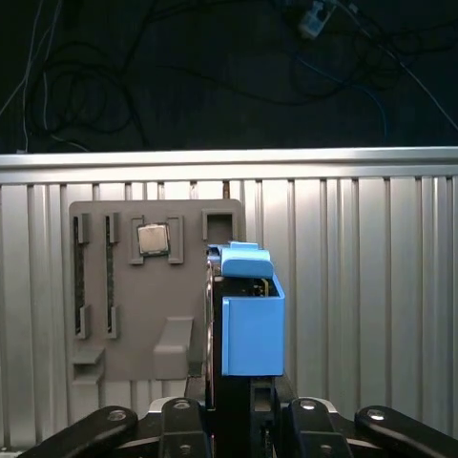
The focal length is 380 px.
With x growing to the right, is centre_x minus the small chip @ 153,239's x greater than zero?
yes

After exchanging the positions of the small chip @ 153,239 and the disk, would the camera see the disk as the nearer of the two?
no

With x increasing rightward in the image, would sorting the list [the disk, the small chip @ 153,239] by ascending x leave it unchanged?
no

If a horizontal line swept up the image from its bottom edge, which would it touch first, the disk or the small chip @ 153,239?
the disk

A graduated filter darkens the photo progressively toward its bottom edge. Which of the disk or the small chip @ 153,239 gets darkened more?
the disk

Of the statements the disk is nearer or the small chip @ 153,239 is nearer, regarding closeness to the lens, which one holds?
the disk is nearer

